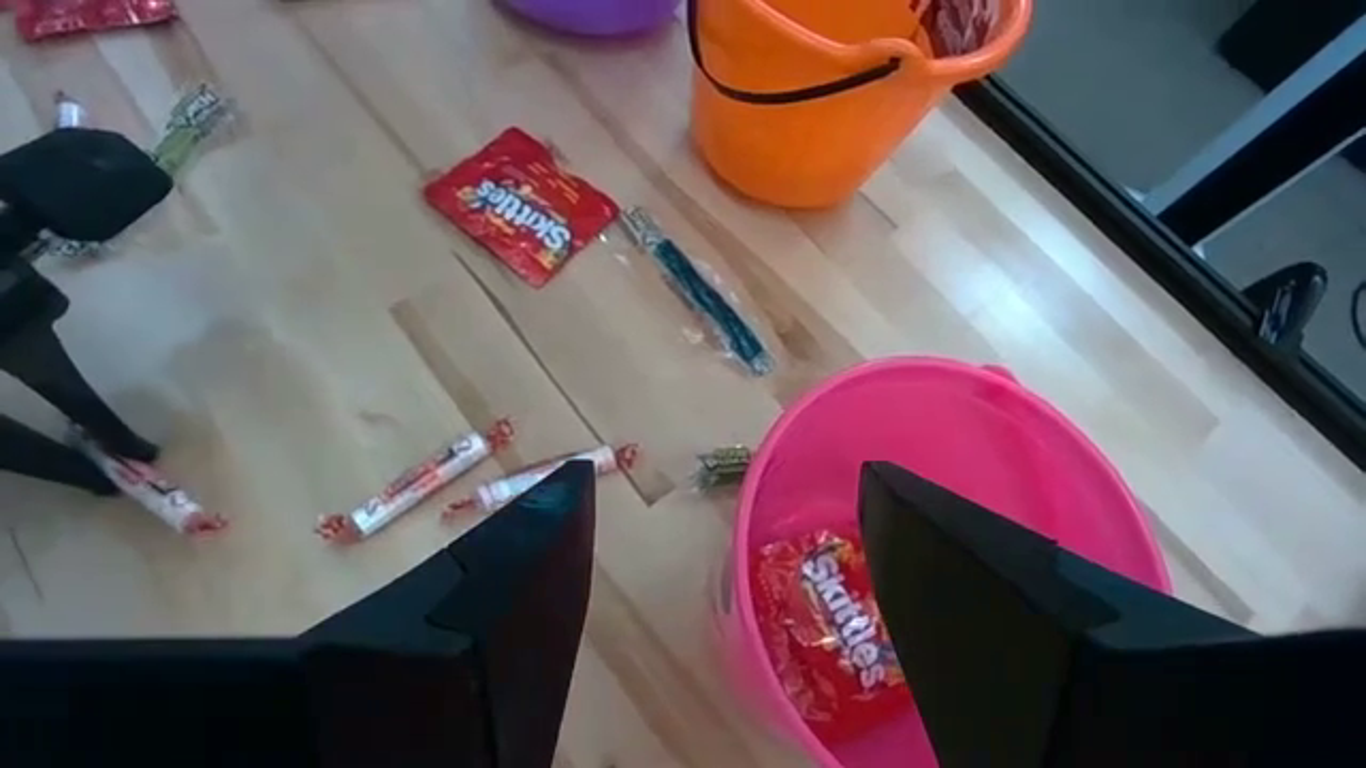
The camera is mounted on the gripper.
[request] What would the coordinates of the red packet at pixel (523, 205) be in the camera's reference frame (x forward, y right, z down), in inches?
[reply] (14.8, -3.3, -3.7)
